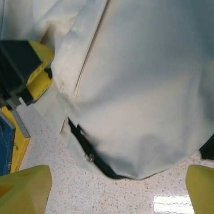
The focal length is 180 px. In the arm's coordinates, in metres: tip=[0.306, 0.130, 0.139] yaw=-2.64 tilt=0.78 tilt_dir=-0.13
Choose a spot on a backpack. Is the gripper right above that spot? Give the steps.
Backpack: at (150, 75)
Where the gripper would land: (182, 140)
Error right in the picture ~ -0.026 m
Error up in the picture ~ 0.065 m
Picture right, in the arm's axes = (cos(yaw), sin(yaw)) = (cos(-2.64), sin(-2.64)) = (-0.877, -0.481)
Picture up, in the arm's axes = (-sin(yaw), cos(yaw)) = (0.481, -0.877)
Move = error right * picture right + error up * picture up = -0.026 * (-0.877, -0.481) + 0.065 * (0.481, -0.877) = (0.054, -0.044) m
New position = tip + move = (0.306, 0.130) + (0.054, -0.044) = (0.360, 0.086) m
Length of the move = sqrt(0.054**2 + (-0.044)**2) = 0.070 m
Lined up (within 0.02 m)? 0.070 >= 0.02, so no
